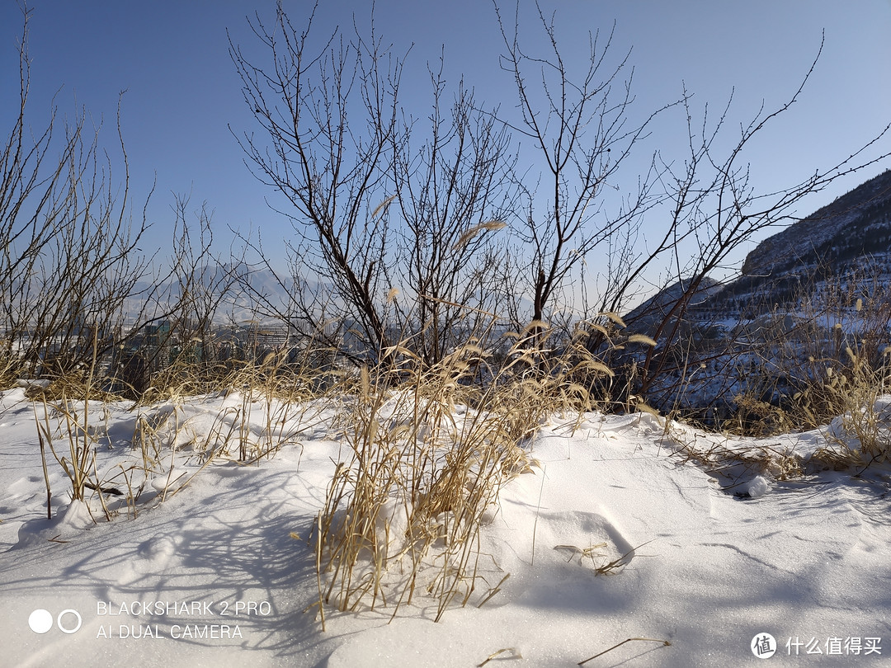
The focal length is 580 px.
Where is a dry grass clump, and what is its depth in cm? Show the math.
Pixel: (435, 468)
Opposite edges: (322, 623), (542, 323)
Apparent size = √((542 − 322)² + (623 − 323)²) = 372 px
True size ≈ 75.0 cm
Distance from the camera = focal length × true size / apparent size = 580 × 75.0 / 372 = 116.9 cm
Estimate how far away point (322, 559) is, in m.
1.08
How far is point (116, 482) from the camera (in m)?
1.37
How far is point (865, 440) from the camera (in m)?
1.66
